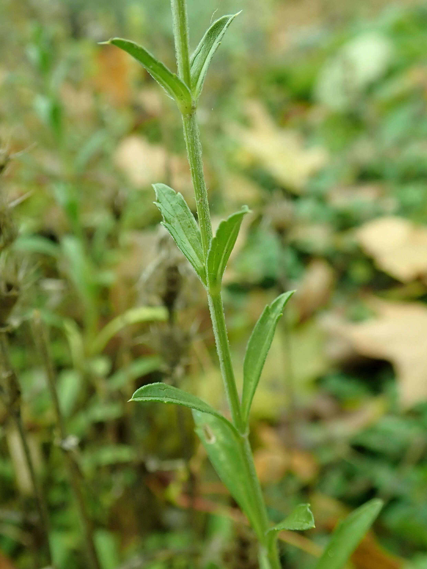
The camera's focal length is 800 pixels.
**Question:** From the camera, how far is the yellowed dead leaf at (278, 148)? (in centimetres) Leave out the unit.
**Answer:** 69.3

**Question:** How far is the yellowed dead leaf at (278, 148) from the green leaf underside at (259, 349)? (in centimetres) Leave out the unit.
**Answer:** 49.6

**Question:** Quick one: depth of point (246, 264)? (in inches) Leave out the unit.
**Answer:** 21.3

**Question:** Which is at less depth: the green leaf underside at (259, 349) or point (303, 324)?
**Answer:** green leaf underside at (259, 349)

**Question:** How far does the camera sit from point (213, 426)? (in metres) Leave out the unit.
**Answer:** 0.242

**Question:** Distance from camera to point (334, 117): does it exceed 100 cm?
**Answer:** no

